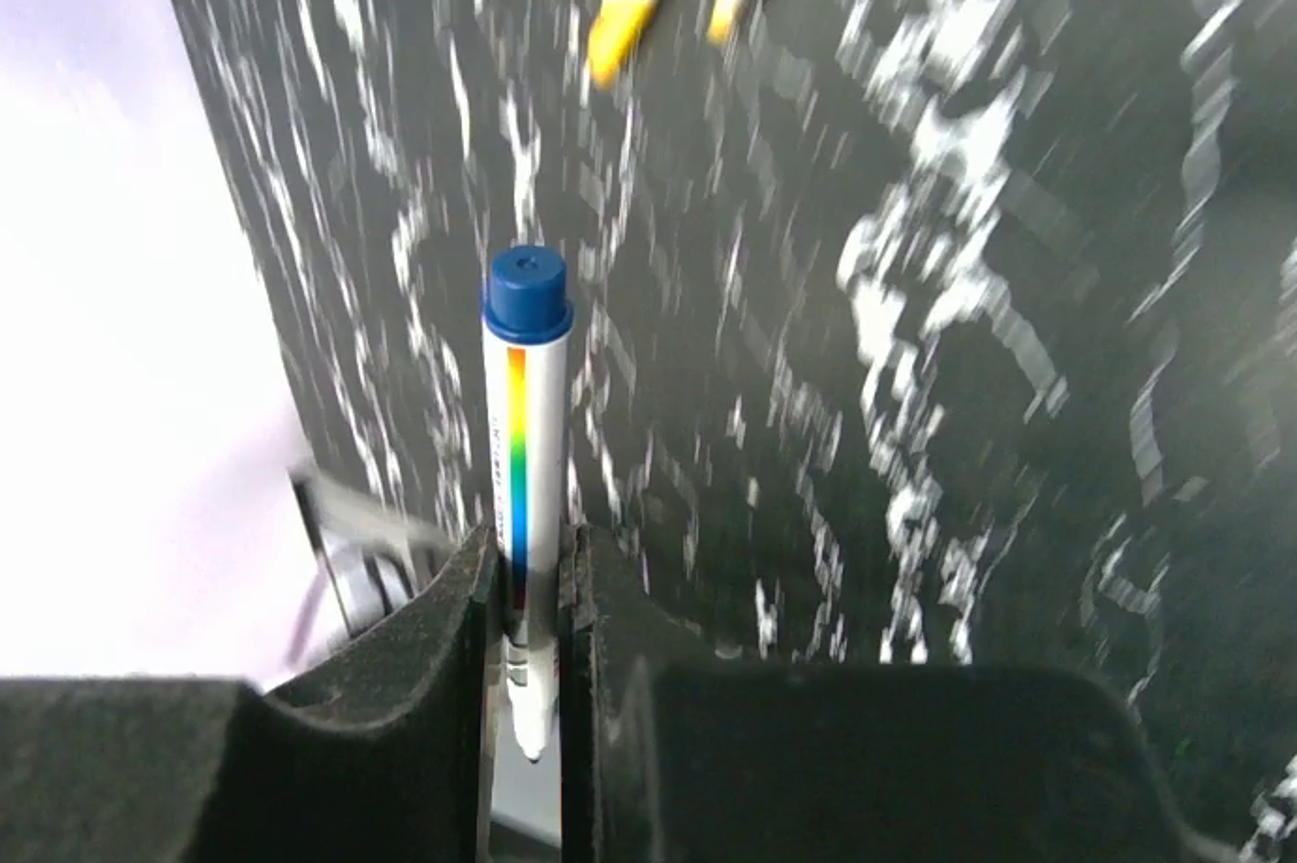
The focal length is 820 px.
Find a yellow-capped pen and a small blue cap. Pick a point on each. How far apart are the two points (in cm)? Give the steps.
Yellow-capped pen: pixel (624, 34), depth ≈ 32.7 cm
Small blue cap: pixel (524, 299), depth ≈ 9.4 cm
Offset in the image plane ≈ 15.2 cm
Depth offset = 32.7 - 9.4 = 23.3 cm
Total distance = √(offset in the image plane² + depth offset²) = √(15.2² + 23.3²) = 27.8 cm
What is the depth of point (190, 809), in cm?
3.0
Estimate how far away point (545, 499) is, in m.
0.120
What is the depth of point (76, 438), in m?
0.662
